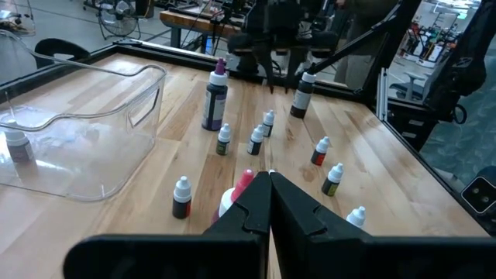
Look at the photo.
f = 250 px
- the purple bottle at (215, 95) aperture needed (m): 0.03
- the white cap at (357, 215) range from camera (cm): 26
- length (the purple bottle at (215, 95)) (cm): 12
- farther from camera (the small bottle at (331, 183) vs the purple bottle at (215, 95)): purple bottle
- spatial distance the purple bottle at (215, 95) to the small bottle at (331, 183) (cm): 22
